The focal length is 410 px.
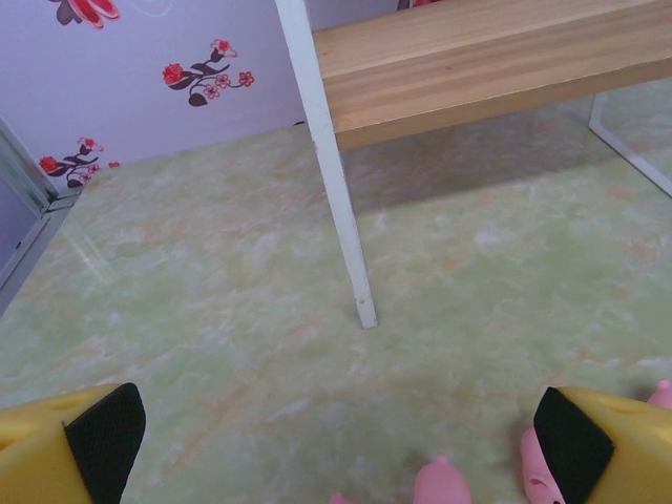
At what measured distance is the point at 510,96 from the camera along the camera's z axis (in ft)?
0.692

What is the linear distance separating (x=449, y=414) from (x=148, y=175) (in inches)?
19.63

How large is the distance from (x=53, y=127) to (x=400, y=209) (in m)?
0.502

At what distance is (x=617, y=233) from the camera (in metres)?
0.338

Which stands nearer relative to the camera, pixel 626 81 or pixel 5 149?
pixel 626 81

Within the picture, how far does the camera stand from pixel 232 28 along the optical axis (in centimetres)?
50.9

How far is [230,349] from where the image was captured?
32.8 centimetres

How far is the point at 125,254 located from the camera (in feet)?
1.463

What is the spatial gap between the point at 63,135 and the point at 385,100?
1.789ft

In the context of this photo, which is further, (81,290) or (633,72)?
(81,290)

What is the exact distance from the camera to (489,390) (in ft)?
0.868

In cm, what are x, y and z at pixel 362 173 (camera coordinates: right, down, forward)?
(3.1, -8.9, 47.2)

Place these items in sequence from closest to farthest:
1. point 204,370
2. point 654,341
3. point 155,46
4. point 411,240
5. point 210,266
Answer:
point 654,341 → point 204,370 → point 411,240 → point 210,266 → point 155,46

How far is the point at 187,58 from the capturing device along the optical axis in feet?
1.729

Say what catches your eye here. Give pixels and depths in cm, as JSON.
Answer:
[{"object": "white leg", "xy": [336, 169], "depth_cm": 22.4}]

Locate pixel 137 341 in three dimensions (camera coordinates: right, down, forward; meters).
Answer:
(-0.171, 0.077, 0.352)

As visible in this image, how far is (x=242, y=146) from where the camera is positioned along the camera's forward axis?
0.580m
